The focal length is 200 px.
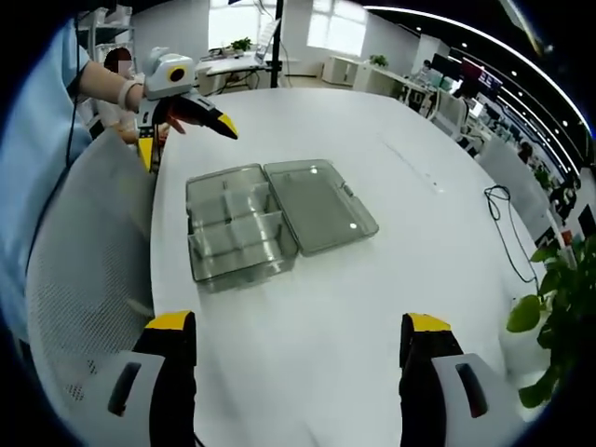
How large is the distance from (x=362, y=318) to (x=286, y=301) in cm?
9.4

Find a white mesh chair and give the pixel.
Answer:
(83, 250)

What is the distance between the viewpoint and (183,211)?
0.271m

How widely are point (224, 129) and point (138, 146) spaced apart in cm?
13.8

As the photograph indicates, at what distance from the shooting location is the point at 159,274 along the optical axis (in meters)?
0.208

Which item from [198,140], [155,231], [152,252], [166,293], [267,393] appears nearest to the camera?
[267,393]

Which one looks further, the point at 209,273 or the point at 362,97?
the point at 362,97

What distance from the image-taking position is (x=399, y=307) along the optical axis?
0.218 meters

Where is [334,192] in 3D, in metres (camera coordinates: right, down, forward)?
(0.054, -0.053, 0.290)

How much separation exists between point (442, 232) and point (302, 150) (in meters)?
0.332

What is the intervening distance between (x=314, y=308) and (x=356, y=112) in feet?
2.184

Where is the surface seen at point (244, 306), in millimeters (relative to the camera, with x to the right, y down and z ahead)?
(-61, 89, 204)

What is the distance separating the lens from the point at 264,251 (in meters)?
0.246

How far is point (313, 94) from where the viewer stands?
67.9 centimetres

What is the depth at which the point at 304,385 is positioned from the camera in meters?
0.158

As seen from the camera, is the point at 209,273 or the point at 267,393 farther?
the point at 209,273

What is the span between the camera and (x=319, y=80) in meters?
3.748

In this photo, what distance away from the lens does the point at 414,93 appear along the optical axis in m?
2.638
